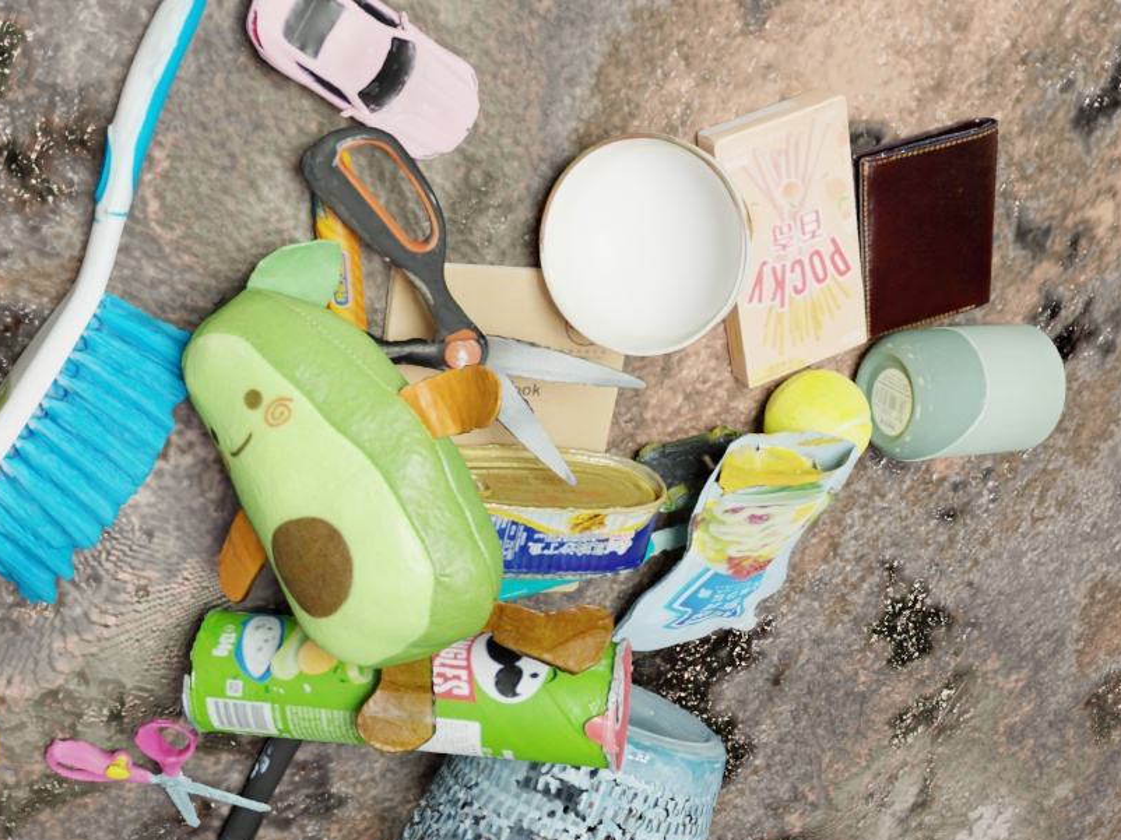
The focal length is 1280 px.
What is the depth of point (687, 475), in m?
0.77
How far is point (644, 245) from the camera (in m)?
0.65
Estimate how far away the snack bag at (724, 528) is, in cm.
80.0
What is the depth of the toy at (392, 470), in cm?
61.1
